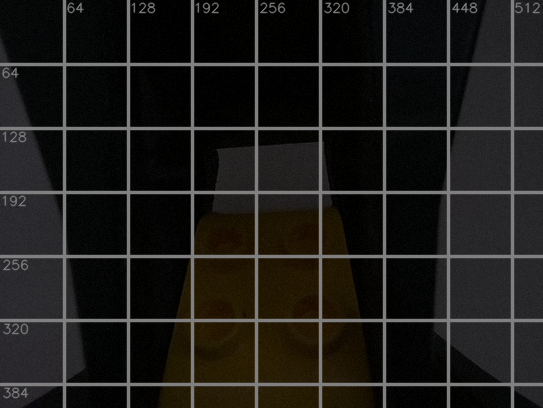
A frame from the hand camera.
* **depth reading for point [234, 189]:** 16.6 cm
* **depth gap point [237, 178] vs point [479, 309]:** 5.8 cm
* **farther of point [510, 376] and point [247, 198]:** Point [247, 198]
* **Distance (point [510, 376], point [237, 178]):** 13.4 cm
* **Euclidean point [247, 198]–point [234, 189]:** 1.0 cm
